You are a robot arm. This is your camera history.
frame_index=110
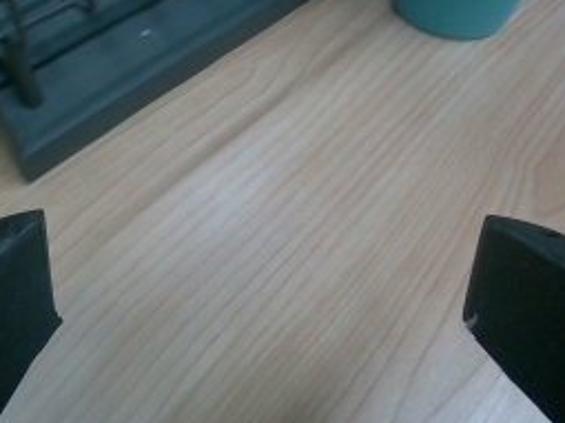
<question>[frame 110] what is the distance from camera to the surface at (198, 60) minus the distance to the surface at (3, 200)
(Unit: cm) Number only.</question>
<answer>4.6</answer>
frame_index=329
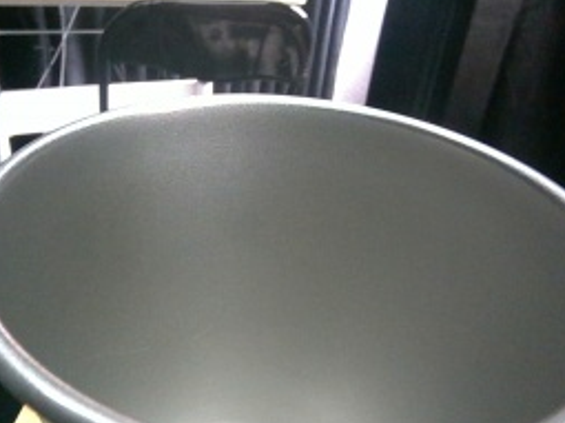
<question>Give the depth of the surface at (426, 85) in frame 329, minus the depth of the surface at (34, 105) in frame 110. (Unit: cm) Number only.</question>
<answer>122.1</answer>
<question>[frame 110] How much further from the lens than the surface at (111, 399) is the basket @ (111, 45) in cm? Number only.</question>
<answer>5.7</answer>
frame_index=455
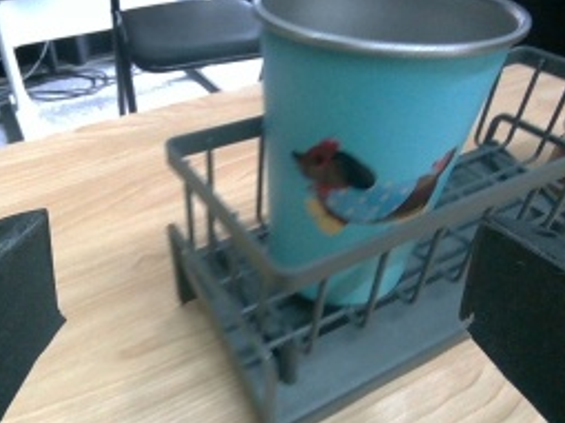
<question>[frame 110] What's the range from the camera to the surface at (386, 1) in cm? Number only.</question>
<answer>26.7</answer>
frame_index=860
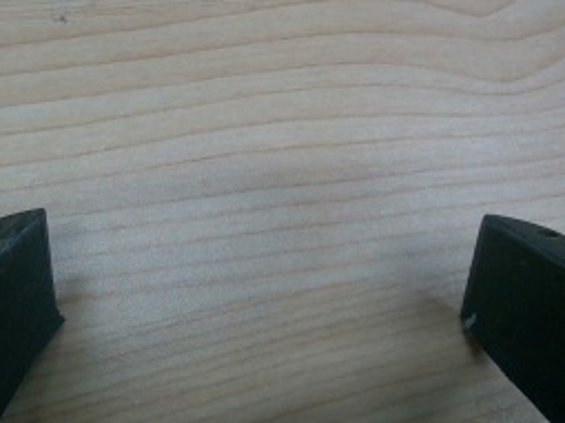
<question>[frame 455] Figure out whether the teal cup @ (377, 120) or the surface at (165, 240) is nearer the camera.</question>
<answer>teal cup @ (377, 120)</answer>
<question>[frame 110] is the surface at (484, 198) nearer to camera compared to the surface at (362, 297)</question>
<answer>no</answer>
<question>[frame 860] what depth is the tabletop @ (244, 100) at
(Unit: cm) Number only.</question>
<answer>12.5</answer>
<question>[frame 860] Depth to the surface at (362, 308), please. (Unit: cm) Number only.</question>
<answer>10.4</answer>
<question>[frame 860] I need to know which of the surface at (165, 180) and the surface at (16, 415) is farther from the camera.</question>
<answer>surface at (165, 180)</answer>
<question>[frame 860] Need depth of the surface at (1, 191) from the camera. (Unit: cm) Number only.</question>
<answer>10.5</answer>
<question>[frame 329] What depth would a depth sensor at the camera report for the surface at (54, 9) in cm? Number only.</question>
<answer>160.6</answer>
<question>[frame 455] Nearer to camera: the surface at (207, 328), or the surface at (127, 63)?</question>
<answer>surface at (207, 328)</answer>
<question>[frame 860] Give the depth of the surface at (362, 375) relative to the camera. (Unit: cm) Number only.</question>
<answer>9.8</answer>
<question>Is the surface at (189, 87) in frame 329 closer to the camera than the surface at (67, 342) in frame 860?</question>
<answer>no</answer>
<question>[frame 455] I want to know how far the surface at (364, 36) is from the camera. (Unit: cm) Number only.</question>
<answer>20.4</answer>
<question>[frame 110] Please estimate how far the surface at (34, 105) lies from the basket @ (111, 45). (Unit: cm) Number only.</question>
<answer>4.2</answer>
